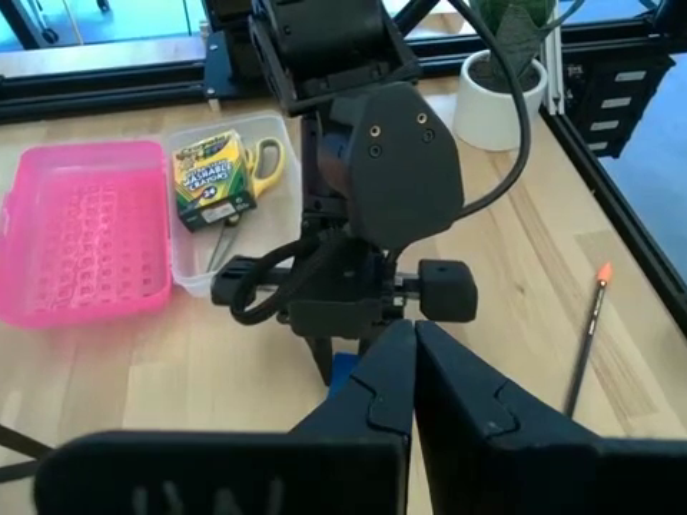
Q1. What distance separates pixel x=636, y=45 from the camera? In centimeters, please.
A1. 64.1

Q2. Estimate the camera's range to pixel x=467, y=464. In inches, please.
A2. 2.5

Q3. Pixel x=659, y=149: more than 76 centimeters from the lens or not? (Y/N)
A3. Y.

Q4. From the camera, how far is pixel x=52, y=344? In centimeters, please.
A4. 40.6

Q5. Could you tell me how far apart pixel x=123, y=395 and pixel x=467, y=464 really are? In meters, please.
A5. 0.375

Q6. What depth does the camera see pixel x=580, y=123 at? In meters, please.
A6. 0.727

